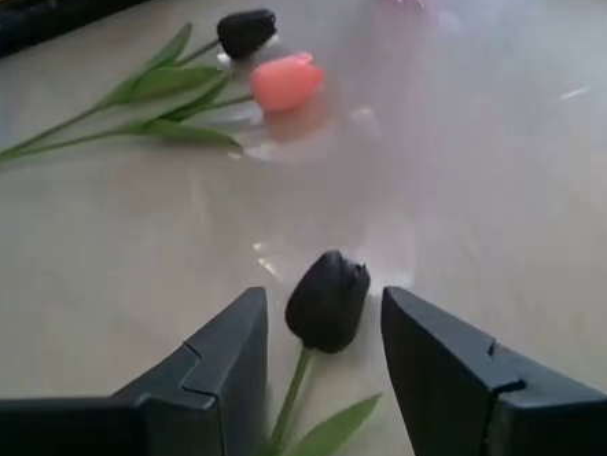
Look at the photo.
Determine the length of the pink tulip seen at (287, 77). Report lengths in centimeters.
approx. 4.9cm

gripper aperture needed for the dark tulip seen at (327, 300) (centimeters)?
approx. 3.3cm

Teleop here, how wide is the pink tulip seen at (287, 77) so I can set the jaws (centimeters)?
approx. 3.3cm

Estimate the distance between the camera and the pink tulip seen at (287, 77). Report lengths in centimeters.
approx. 29.1cm

Estimate depth: the thin green stem seen at (275, 442). Report lengths in centimeters.
approx. 20.1cm

